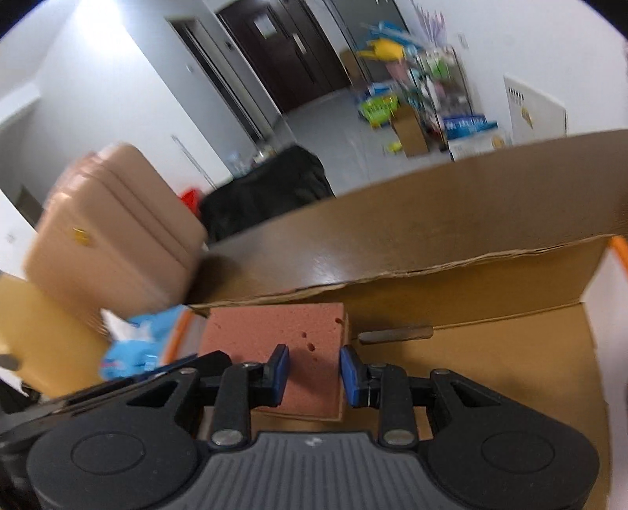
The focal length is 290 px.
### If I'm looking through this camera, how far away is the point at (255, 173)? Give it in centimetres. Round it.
95 cm

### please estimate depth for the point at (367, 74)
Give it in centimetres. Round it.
213 cm

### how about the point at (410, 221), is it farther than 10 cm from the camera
yes

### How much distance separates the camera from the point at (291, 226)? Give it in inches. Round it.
15 in

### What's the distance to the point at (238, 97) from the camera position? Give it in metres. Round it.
2.98 m

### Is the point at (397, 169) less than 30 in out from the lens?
no

